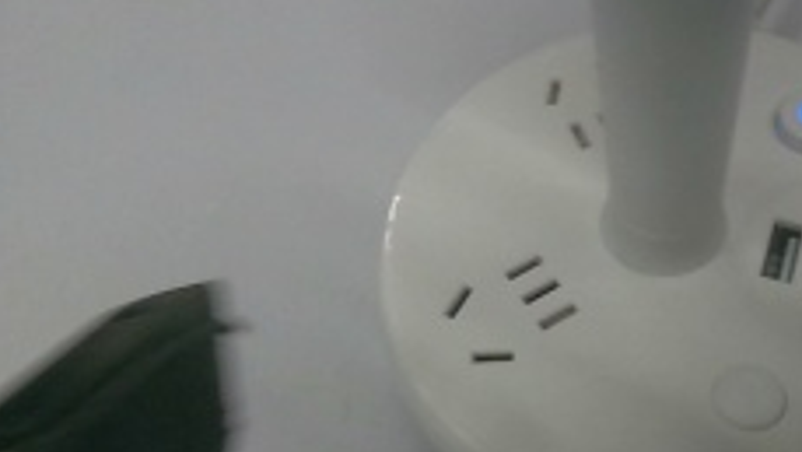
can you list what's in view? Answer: a round base with socket slots, a thick post, a usb port, round buttons, a gripper finger
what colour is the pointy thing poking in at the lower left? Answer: very dark green, nearly black
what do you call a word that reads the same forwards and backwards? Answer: it's called a palindrome, like "level".
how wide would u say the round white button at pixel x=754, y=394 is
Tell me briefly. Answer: About 0.012 meters across.
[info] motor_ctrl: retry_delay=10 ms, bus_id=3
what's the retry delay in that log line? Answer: 10 ms
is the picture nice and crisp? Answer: no, it's blurry and a bit dim
